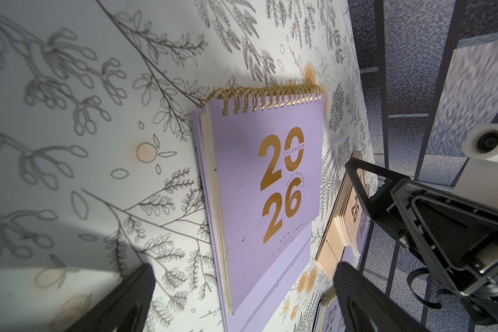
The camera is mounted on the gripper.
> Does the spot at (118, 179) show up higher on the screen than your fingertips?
yes
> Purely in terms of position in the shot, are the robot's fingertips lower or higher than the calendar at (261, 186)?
lower
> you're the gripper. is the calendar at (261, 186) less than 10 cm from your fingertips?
yes
